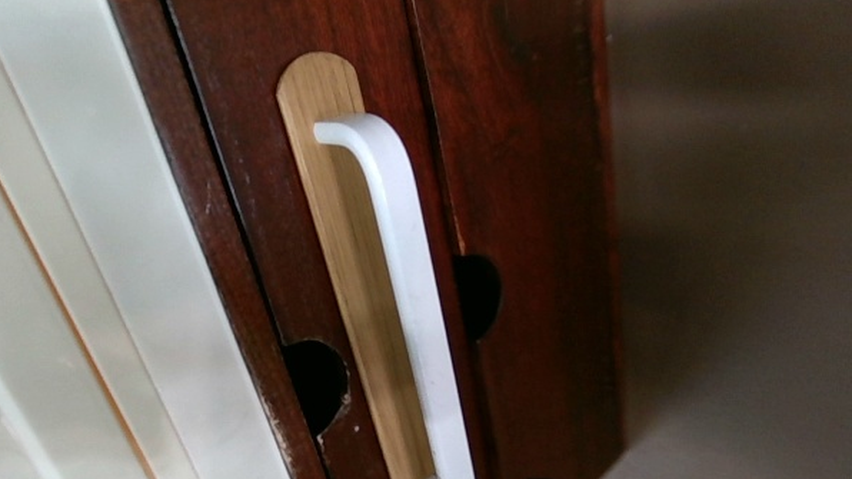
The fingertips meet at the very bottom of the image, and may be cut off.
Input: Q: in the gripper frame, how should the end effector translate to align with the light wood strip at (345, 292)?
Options: left 0.7 cm / up 4.3 cm | left 0.7 cm / down 4.3 cm
Output: left 0.7 cm / up 4.3 cm
Input: Compute the distance along the gripper's forward axis from the finger tips to the white loop handle at (423, 322).
Options: 1.5 cm | 3.1 cm
Output: 3.1 cm
Input: left shift needed to align gripper with the white loop handle at (423, 322)?
Options: Yes | No
Output: No
